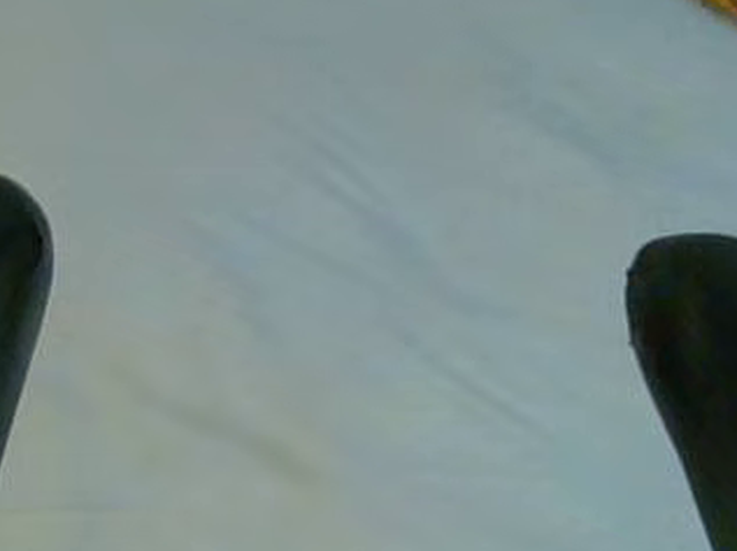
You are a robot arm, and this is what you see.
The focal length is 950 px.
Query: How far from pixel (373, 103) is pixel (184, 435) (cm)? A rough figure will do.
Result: Estimated: 28 cm.
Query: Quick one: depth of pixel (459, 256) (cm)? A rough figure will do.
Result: 44 cm or so.
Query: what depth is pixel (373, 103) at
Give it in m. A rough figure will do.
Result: The depth is 0.56 m.
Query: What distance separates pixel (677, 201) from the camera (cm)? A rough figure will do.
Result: I'd estimate 50 cm.
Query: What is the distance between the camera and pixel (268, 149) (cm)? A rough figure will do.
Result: It's 51 cm away.
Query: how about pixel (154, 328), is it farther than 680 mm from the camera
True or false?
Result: false
